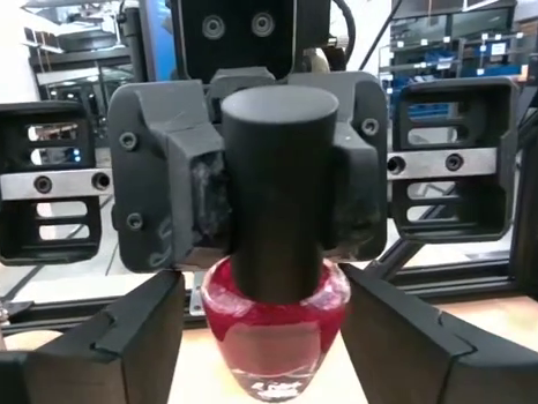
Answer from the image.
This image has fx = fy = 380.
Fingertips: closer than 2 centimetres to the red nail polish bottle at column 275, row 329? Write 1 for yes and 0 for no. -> 0
